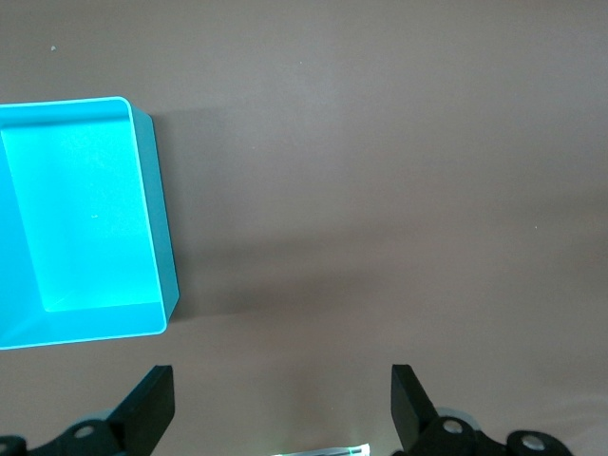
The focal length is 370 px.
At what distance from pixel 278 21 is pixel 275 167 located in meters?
0.213

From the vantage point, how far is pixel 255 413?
0.669 m

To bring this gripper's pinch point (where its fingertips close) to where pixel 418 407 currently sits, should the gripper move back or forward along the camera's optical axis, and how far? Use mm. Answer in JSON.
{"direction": "back", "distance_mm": 48}

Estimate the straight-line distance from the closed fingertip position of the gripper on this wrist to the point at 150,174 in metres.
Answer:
0.435

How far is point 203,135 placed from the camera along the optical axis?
56.4 centimetres

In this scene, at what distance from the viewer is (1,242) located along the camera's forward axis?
53.1 cm

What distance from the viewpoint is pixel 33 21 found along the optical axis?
0.519 m

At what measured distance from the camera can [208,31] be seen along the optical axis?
53.5 cm

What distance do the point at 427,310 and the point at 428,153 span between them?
10.65 inches

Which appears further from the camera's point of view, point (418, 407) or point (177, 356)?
point (177, 356)

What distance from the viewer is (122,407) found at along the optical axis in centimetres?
11.7

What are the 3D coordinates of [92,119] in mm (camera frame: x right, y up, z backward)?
(-320, 168, -544)

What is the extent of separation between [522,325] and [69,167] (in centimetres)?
81.0

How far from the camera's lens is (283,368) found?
65.3 cm

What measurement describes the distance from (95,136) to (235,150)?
0.693ft

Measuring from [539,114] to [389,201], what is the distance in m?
0.279

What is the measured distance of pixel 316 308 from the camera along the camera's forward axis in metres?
0.633

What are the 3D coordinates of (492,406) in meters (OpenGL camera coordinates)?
(0.355, -0.333, -0.698)

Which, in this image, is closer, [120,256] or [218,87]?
[218,87]

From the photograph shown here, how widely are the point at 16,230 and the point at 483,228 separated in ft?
2.454

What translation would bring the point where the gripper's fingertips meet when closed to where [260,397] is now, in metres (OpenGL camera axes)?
(-0.073, -0.237, -0.499)

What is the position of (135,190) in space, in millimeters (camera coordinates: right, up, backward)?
(-269, 65, -575)

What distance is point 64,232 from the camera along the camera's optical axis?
58.1 centimetres

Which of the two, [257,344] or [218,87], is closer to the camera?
[218,87]

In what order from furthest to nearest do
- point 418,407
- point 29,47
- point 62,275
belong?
point 62,275 > point 29,47 > point 418,407

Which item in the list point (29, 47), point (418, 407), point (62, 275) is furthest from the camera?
point (62, 275)

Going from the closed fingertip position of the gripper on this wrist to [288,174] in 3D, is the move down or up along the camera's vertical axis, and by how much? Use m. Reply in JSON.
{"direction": "up", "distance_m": 0.154}
